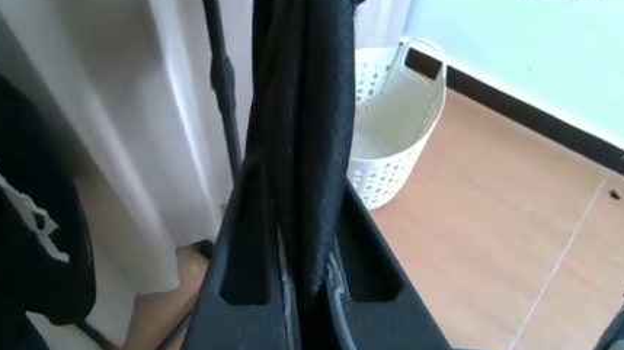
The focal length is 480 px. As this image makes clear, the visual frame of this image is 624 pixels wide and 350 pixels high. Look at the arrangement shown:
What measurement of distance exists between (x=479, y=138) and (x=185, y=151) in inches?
40.13

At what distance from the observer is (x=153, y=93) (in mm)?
820

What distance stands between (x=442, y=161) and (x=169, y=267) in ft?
2.96

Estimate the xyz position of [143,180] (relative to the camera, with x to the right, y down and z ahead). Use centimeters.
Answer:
(-36.7, 1.2, 100.0)

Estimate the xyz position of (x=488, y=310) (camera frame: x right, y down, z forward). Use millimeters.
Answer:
(457, 357, 1313)

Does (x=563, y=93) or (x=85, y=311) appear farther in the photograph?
(x=563, y=93)

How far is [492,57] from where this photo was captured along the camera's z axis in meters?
1.51

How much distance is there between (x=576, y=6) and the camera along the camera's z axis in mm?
1284

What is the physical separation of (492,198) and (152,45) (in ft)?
3.71

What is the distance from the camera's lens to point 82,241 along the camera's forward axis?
0.61 metres

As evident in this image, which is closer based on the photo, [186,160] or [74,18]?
[74,18]

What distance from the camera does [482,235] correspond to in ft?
4.70

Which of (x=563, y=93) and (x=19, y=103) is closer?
(x=19, y=103)

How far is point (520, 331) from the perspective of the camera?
128.8 centimetres

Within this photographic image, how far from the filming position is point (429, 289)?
132.7 cm

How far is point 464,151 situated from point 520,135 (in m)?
0.19

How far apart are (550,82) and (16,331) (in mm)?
1485

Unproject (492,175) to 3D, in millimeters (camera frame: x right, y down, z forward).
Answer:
(547, 0, 1546)

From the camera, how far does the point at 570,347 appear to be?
1.27 m

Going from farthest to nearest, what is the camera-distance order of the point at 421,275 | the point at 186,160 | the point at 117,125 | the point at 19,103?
the point at 421,275, the point at 186,160, the point at 117,125, the point at 19,103

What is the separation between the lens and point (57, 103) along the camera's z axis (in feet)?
2.00

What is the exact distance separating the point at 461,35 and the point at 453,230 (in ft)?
1.93

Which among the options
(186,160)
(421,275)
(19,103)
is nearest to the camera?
(19,103)
